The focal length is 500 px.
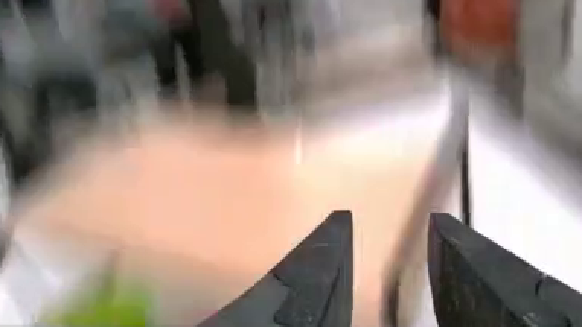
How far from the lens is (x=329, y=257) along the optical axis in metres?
0.081

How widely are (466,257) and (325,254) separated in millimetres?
23

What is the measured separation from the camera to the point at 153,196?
43.0 centimetres

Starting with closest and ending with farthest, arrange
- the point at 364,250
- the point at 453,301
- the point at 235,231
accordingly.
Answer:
1. the point at 453,301
2. the point at 364,250
3. the point at 235,231

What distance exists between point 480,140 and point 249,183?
1.084ft

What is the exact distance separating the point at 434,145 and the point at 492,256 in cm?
32.0

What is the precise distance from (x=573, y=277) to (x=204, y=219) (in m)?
0.326

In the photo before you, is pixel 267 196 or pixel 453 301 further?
pixel 267 196

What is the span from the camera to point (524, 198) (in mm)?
504

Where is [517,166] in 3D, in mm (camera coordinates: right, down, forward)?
(262, 4, 542)

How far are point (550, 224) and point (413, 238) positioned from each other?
0.232 meters

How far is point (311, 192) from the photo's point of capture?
38.2 cm

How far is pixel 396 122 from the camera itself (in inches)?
16.77

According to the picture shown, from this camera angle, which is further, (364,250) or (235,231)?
(235,231)

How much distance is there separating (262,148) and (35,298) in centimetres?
34.3

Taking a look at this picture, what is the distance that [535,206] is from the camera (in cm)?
49.3

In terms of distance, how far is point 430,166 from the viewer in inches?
14.40

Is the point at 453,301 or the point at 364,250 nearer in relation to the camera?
the point at 453,301

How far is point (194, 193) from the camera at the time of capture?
0.419 metres

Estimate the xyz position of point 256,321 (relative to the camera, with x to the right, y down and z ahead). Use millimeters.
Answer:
(-4, 20, 62)

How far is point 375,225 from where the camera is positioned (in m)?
0.334

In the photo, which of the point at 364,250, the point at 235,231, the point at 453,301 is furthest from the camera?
the point at 235,231

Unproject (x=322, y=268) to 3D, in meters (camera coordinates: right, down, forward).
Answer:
(0.005, 0.016, 0.077)
